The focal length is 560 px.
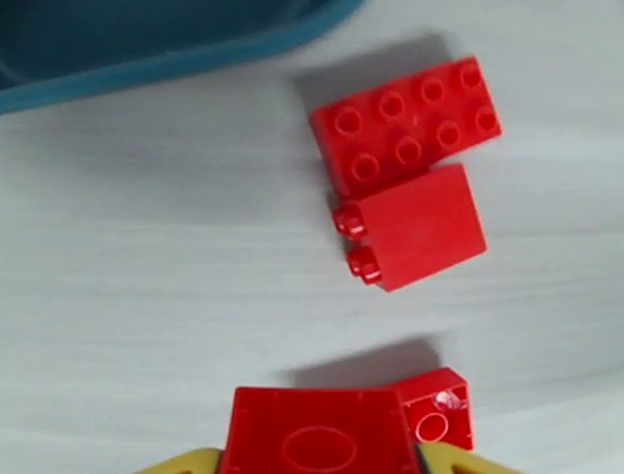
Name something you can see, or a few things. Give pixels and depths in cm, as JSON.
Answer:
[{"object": "dark teal-blue rounded plastic bin", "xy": [153, 68], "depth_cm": 12.3}, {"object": "wood-grain table", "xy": [21, 258], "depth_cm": 18.3}, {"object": "two-by-four red brick", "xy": [405, 121], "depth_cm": 18.5}, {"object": "small red brick", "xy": [439, 409], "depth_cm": 19.5}]

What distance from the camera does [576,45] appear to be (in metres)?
0.216

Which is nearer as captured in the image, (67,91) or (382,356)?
(67,91)

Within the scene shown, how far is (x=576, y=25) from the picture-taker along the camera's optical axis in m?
0.216

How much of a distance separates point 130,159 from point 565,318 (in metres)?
0.192

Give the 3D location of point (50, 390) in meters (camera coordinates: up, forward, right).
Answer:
(-0.060, 0.188, -0.099)

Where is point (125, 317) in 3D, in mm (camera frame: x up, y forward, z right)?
(-29, 192, -67)

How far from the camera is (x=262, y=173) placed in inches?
7.74

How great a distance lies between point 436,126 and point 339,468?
0.440 feet

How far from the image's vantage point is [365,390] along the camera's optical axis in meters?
0.094

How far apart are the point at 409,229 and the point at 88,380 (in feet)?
0.422

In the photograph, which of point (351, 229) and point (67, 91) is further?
point (351, 229)

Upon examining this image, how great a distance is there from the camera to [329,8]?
0.426ft

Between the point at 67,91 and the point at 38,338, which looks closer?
the point at 67,91

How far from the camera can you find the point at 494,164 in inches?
8.38

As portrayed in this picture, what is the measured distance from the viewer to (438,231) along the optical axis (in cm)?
17.8

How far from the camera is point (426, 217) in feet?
0.578

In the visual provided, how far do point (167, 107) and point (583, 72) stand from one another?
17.8cm
